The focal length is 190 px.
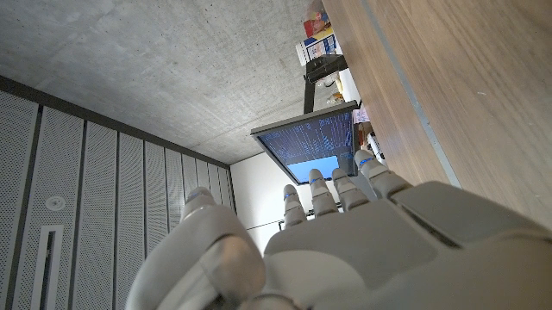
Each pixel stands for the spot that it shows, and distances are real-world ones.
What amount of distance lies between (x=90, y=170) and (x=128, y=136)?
14.83 inches

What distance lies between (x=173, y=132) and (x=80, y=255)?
102.0 centimetres

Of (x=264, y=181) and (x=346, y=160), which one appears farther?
(x=264, y=181)

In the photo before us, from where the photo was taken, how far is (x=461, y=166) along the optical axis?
213mm

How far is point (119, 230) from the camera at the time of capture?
4.068 feet

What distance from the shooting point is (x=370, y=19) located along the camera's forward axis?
0.330m

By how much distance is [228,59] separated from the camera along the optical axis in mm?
1203

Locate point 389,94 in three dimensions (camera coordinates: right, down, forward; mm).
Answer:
(203, -117, 345)

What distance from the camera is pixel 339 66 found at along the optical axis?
0.674 m

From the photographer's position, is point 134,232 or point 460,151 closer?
point 460,151

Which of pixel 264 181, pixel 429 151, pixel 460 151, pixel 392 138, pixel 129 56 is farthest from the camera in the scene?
pixel 264 181

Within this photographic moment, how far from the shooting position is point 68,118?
1170 mm

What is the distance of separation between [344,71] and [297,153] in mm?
549

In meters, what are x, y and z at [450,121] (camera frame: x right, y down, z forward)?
(0.189, -0.043, 0.208)

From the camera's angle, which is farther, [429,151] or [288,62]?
[288,62]

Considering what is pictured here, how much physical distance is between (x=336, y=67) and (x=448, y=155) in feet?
1.773

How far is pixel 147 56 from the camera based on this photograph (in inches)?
41.53

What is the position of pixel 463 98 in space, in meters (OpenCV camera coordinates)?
(0.176, -0.057, 0.181)

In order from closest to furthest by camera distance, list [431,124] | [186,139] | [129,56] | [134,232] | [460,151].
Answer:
[460,151]
[431,124]
[129,56]
[134,232]
[186,139]

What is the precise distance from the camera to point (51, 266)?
0.931m

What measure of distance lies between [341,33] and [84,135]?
1.574 meters

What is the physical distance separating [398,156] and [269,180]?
2156 millimetres

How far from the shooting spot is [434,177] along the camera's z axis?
0.911 ft
